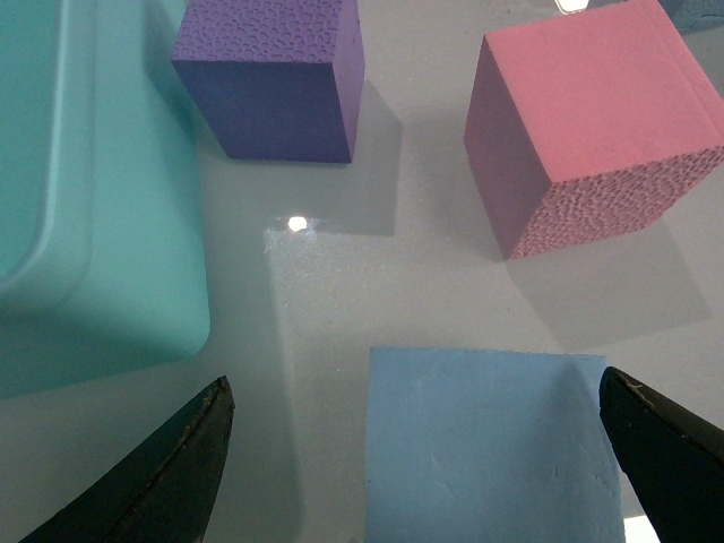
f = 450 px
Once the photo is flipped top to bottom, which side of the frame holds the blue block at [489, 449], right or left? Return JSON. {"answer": "right"}
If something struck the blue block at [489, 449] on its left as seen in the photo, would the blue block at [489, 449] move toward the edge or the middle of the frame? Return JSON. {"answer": "the edge"}
